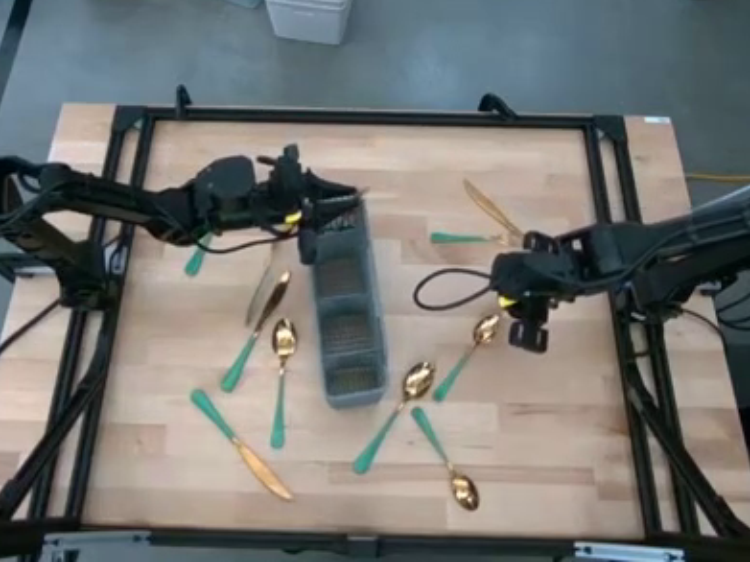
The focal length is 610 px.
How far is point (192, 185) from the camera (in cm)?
85.4
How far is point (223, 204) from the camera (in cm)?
80.0
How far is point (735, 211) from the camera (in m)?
0.700
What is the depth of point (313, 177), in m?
0.889
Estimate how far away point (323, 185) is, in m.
0.899
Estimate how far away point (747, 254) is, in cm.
79.1
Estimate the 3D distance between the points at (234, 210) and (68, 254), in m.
0.258
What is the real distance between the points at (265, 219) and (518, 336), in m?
0.394
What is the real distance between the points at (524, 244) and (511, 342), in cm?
15.7
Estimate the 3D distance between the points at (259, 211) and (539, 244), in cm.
42.1
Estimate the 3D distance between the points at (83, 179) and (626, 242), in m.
0.660
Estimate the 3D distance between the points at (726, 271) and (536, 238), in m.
0.253
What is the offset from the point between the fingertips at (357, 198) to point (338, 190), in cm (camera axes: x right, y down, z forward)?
-2.9, -1.1, -0.4
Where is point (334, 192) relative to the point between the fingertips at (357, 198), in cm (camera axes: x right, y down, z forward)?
-3.4, -0.9, 0.1
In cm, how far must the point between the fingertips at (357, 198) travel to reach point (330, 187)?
4.4
